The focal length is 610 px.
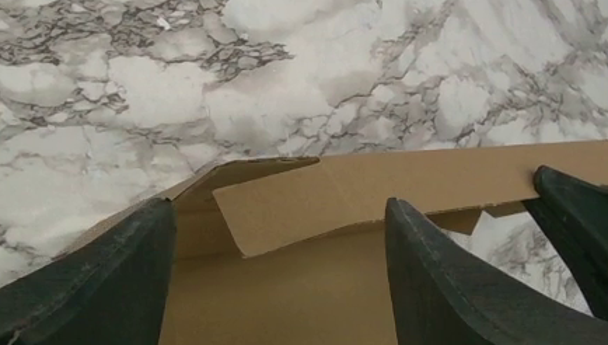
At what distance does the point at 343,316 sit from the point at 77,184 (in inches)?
7.21

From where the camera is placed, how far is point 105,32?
1.079ft

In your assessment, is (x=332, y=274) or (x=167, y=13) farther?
(x=332, y=274)

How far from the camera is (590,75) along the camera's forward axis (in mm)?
640

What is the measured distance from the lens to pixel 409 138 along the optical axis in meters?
0.46

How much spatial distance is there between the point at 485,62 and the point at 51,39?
14.46 inches

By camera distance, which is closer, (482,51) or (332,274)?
(332,274)

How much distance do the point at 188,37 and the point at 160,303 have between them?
0.25m

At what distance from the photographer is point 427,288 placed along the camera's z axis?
9.9 cm

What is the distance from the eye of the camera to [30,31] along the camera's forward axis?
0.999 ft

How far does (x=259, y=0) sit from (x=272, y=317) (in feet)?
0.66

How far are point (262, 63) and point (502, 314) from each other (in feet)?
1.07

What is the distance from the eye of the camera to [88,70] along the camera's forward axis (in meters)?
0.32

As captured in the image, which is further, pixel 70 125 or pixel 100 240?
pixel 70 125

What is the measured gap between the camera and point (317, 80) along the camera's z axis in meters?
0.41

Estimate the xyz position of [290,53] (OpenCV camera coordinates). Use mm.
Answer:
(-9, -79, 403)

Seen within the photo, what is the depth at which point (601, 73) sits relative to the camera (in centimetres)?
65.5

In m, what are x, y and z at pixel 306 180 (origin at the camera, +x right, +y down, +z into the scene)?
(0.001, 0.002, 0.206)

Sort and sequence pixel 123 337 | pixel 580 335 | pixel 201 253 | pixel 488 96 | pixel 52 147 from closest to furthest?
pixel 580 335
pixel 123 337
pixel 52 147
pixel 201 253
pixel 488 96

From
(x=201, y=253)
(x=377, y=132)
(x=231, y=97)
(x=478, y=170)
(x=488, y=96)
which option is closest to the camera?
(x=478, y=170)

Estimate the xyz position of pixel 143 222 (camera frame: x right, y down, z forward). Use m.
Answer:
(-0.033, 0.010, 0.125)

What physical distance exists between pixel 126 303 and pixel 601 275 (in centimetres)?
19.5

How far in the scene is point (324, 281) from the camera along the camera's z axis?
0.39m
